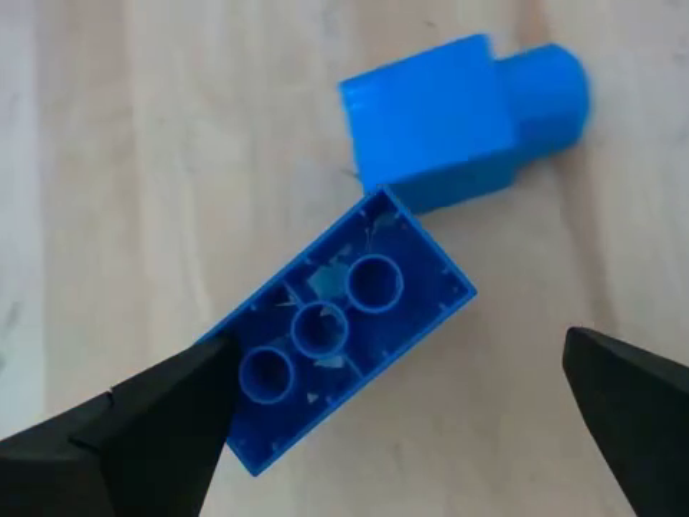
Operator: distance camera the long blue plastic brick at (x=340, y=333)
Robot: 10 centimetres
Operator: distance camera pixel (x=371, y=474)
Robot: 13 centimetres
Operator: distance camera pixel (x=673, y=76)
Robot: 13 centimetres
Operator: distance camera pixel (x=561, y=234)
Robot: 13 centimetres
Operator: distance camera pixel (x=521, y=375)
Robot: 13 centimetres
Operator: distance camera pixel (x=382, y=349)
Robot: 11 centimetres
